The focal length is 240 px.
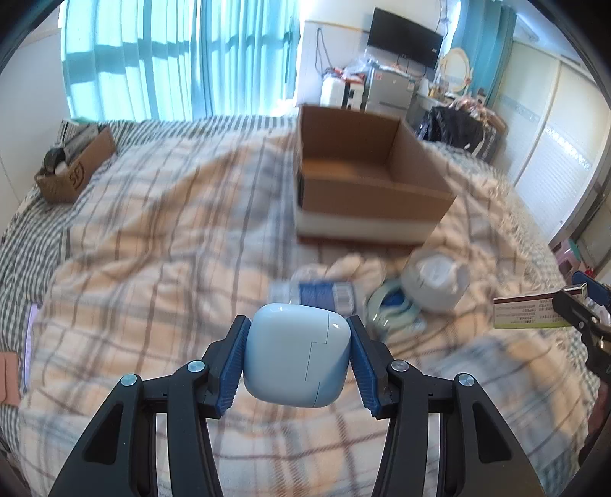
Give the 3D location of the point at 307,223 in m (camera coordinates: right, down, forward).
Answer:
(0.013, -0.044, 0.270)

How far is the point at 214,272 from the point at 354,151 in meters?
0.330

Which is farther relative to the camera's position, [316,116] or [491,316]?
[316,116]

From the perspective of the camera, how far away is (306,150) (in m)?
0.399

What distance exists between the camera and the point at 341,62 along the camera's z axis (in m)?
1.484

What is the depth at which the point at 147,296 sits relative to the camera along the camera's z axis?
223 millimetres

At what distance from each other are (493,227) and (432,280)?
0.253m

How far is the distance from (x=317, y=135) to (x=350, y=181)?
21.7 centimetres

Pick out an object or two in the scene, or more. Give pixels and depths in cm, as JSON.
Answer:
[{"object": "pale blue earbud case", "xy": [297, 356], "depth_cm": 9.3}]

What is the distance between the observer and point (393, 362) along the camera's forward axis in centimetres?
7.6

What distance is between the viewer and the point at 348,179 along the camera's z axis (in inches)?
8.45

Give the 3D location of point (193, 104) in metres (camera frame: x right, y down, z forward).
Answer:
(-0.941, -1.442, 1.652)

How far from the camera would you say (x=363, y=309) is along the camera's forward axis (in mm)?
199

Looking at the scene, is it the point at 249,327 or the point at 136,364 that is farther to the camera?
the point at 136,364

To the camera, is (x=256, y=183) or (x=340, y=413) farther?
(x=256, y=183)

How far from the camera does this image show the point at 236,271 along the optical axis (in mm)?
266

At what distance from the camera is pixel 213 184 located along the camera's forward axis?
330 mm

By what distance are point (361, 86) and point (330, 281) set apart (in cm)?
183.2
